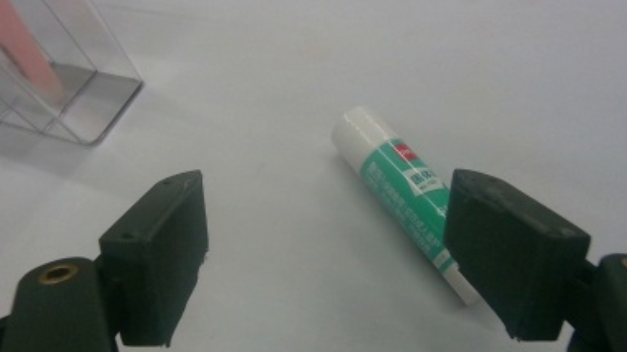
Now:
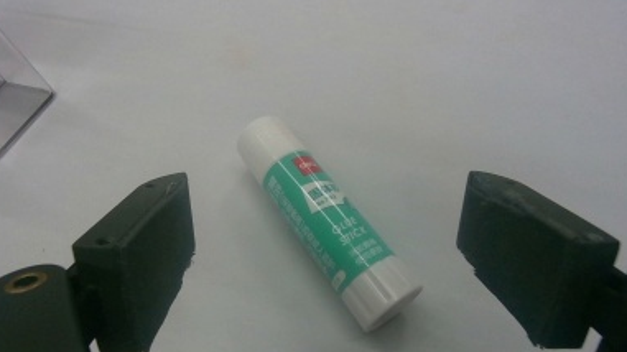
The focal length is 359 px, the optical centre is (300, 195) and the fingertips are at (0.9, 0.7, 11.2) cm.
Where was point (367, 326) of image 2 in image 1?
[472, 301]
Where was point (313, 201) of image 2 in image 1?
[415, 185]
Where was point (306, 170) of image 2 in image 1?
[405, 157]
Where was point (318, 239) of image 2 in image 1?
[422, 220]
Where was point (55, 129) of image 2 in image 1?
[147, 115]
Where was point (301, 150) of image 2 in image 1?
[397, 138]
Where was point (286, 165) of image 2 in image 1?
[385, 152]
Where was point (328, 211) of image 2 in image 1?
[430, 195]
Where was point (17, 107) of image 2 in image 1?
[110, 95]
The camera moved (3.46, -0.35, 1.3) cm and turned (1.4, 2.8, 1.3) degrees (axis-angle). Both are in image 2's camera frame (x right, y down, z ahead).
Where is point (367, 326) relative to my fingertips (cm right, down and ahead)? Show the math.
Same point in image 1: (472, 301)
Lens distortion: small
Corrected for the turn = (472, 301) rotated by (-1.4, -2.8, -1.3) degrees = (454, 304)
Disparity in x = 454 − 367 = 87 px
Pixels from centre = 454 − 300 = 154 px
Depth = (focal length × move right − pixels from centre × move ahead) / disparity = (359 × 3.46 − 154 × 1.3) / 87 = (1242.14 − 200.2) / 87 = 1041.94 / 87 = 12.0 cm
Right of the camera = (x − centre x) × depth / focal length = (367 − 300) × 12.0 / 359 = 2.2 cm
Down from the camera = (y − centre y) × depth / focal length = (326 − 195) × 12.0 / 359 = 4.4 cm
From the fingertips = (right, down, depth) − fingertips = (2.2, 4.4, 12.0) − (0.9, 0.7, 11.2) = (1.3, 3.7, 0.8) cm
Between the fingers? no
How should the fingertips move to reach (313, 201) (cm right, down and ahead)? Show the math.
Same point in image 1: (415, 185)
Lens distortion: small
Corrected for the turn = (415, 185) rotated by (-1.4, -2.8, -1.3) degrees = (396, 191)
Disparity in x = 396 − 313 = 83 px
Pixels from centre = 396 − 300 = 96 px
Depth = (focal length × move right − pixels from centre × move ahead) / disparity = (359 × 3.46 − 96 × 1.3) / 83 = (1242.14 − 124.8) / 83 = 1117.34 / 83 = 13.5 cm
Right of the camera = (x − centre x) × depth / focal length = (313 − 300) × 13.5 / 359 = 0.5 cm
Down from the camera = (y − centre y) × depth / focal length = (201 − 195) × 13.5 / 359 = 0.2 cm
From the fingertips = (right, down, depth) − fingertips = (0.5, 0.2, 13.5) − (0.9, 0.7, 11.2) = (-0.4, -0.5, 2.3) cm
Between the fingers? no
